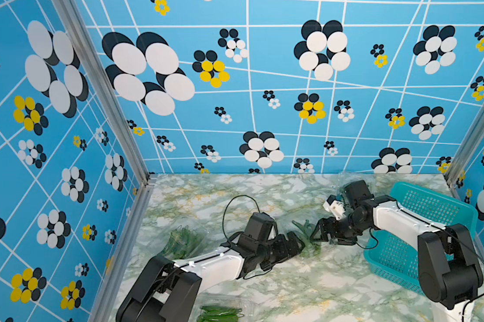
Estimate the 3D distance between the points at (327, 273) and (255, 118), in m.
0.559
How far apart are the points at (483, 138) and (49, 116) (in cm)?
126.4
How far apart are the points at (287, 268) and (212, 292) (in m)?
0.235
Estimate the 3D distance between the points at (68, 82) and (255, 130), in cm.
54.7
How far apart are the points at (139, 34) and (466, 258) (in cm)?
94.9
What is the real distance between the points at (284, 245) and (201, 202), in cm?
44.4
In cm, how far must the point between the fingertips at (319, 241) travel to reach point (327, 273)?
10.1
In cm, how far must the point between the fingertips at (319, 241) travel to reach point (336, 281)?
12.9
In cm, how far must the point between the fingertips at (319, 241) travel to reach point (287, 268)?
13.1
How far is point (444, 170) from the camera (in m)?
1.243
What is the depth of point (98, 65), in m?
0.909
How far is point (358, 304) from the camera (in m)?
0.915
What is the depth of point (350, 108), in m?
1.053
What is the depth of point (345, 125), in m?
1.103
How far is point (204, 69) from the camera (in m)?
0.949
